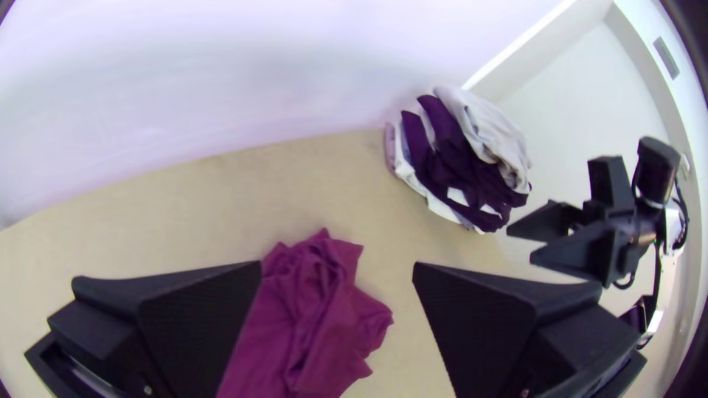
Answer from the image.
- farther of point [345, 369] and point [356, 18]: point [356, 18]
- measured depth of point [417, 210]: 491mm
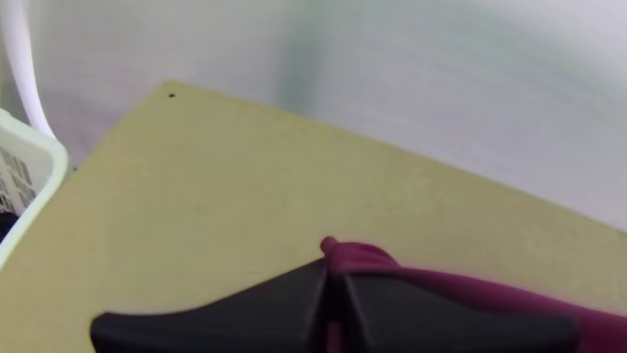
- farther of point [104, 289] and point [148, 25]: point [148, 25]
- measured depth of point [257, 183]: 279mm
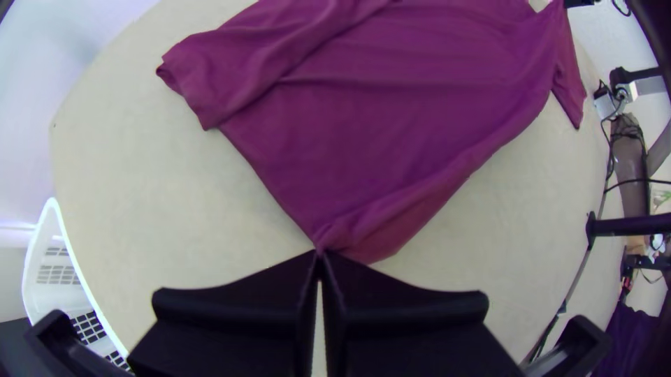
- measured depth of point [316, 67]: 202mm
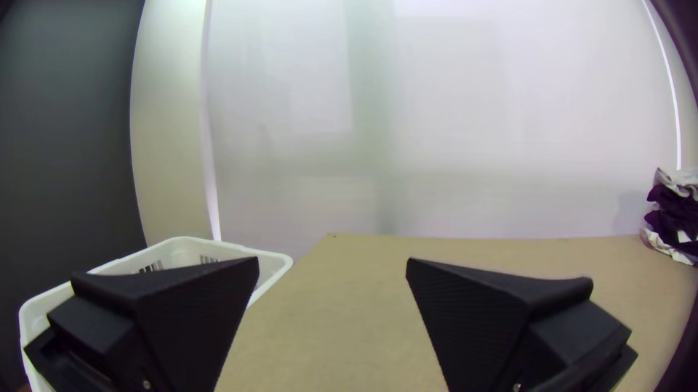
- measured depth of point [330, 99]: 604mm
